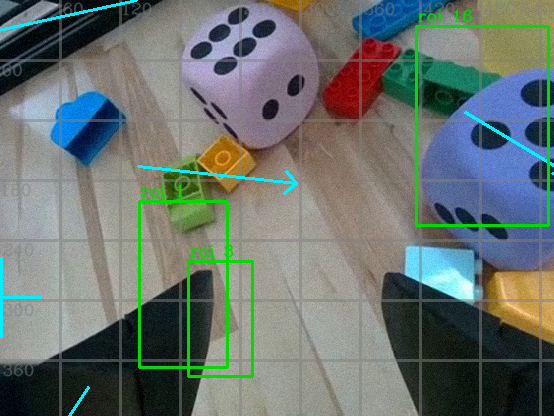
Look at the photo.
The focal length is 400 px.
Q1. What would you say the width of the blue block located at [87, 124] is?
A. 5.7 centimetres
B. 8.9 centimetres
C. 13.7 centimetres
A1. A

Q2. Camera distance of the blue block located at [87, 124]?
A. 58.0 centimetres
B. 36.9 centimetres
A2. B

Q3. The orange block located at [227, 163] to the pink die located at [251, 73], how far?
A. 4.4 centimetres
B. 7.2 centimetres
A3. B

